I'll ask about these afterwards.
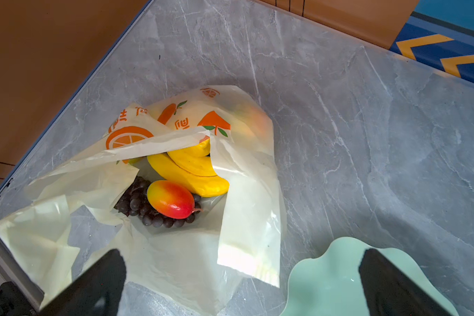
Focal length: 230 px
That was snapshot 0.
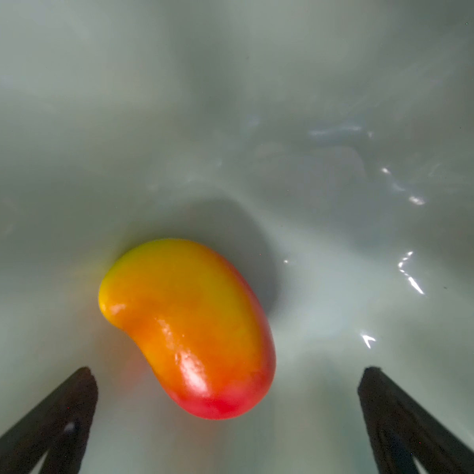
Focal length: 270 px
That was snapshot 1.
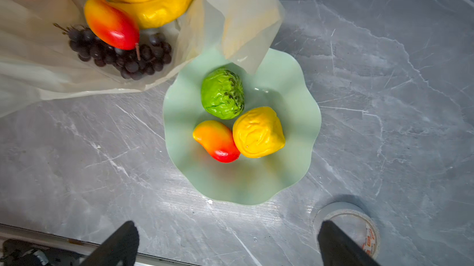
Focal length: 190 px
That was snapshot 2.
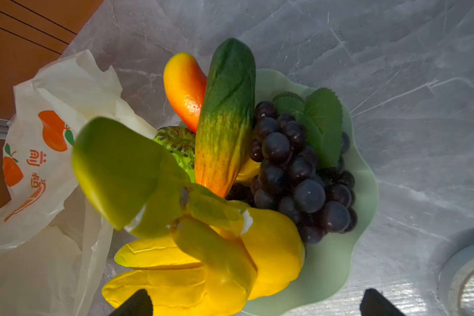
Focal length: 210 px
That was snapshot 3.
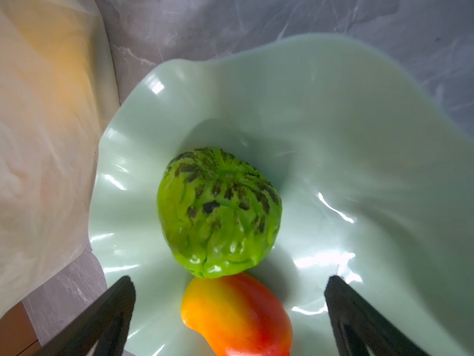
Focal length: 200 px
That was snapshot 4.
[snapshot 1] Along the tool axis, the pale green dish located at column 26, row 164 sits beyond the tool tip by 0.8 centimeters.
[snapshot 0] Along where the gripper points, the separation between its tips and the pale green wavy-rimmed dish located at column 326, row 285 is 15.3 centimeters.
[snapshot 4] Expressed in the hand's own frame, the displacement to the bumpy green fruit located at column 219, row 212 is 0.4 centimeters to the left, 3.2 centimeters up and 1.0 centimeters forward.
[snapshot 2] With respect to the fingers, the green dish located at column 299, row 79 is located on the right.
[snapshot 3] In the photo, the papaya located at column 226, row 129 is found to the left of the gripper.
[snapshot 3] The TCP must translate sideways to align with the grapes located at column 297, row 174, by 2.6 centimeters to the right.
